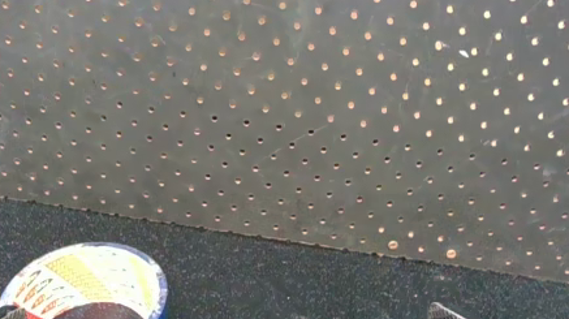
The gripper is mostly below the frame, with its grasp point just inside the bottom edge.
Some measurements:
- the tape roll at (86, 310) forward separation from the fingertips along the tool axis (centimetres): 13.8
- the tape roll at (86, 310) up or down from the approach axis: down
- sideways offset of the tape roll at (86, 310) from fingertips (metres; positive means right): -0.099
